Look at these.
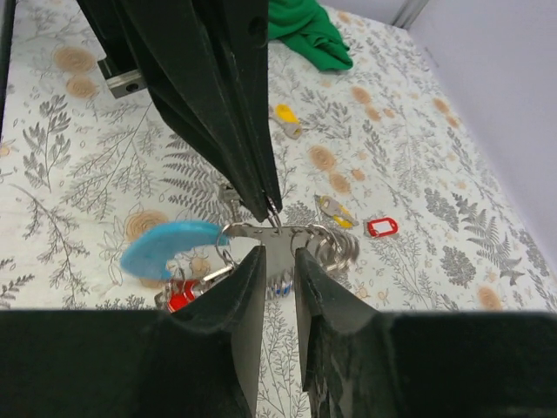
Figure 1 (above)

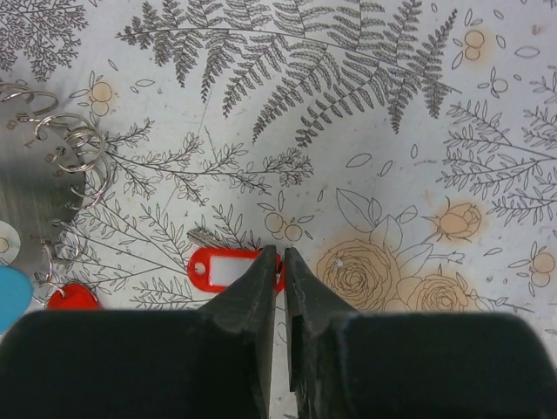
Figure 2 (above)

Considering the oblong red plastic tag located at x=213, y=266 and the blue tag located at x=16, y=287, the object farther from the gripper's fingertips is the blue tag.
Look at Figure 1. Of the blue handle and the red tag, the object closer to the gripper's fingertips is the blue handle.
